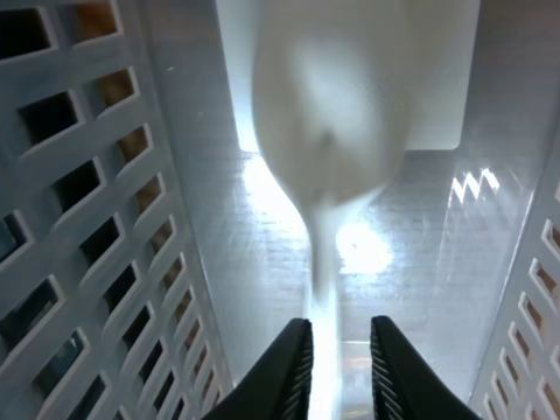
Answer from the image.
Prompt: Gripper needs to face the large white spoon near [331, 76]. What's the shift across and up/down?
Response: left: 1 millimetre, up: 63 millimetres

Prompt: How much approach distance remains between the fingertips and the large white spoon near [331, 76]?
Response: 19 millimetres

